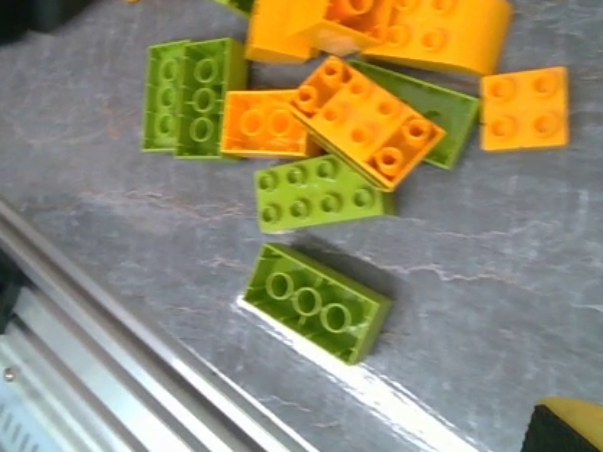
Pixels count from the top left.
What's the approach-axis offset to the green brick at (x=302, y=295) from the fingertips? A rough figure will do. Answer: 6in
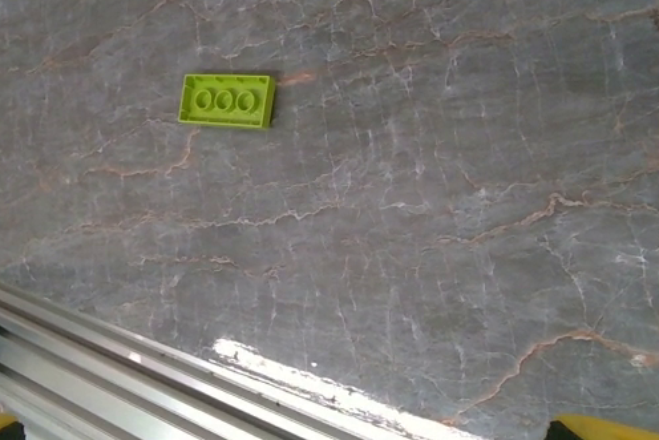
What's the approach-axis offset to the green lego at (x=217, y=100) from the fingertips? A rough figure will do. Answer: 11in
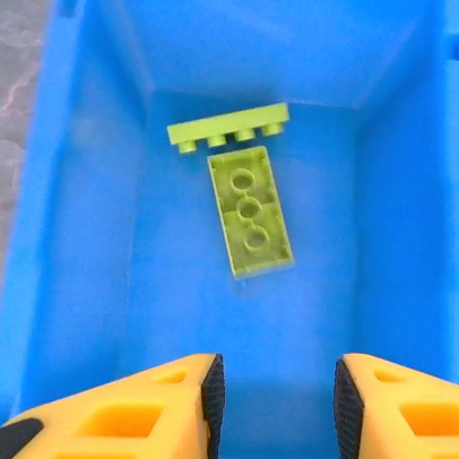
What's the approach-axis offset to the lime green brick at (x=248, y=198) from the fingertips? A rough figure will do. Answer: 6in
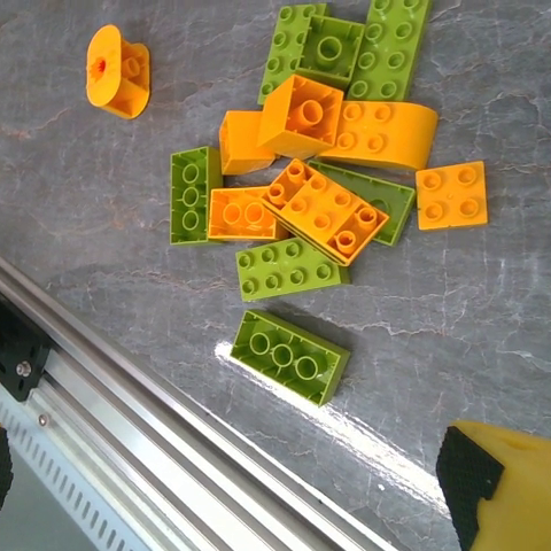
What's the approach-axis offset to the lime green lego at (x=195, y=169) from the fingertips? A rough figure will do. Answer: 9in
